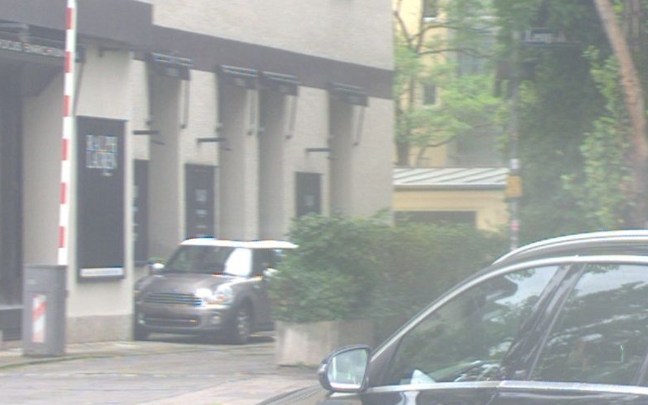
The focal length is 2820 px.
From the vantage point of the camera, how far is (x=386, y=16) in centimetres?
4950

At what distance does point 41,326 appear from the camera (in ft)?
111

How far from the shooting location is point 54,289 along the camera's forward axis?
1269 inches

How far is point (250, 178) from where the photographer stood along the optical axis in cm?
4435

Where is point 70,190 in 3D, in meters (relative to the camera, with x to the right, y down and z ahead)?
(-3.19, -0.15, 35.46)

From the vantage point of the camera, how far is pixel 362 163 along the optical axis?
1940 inches

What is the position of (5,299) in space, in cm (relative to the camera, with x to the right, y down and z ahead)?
(-371, 112, 3283)

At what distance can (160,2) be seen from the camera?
36529mm

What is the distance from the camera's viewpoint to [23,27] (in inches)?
1304

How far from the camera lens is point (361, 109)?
162 feet

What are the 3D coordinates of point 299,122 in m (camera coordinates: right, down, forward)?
(-0.40, -1.30, 46.03)

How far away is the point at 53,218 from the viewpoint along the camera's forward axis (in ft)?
116
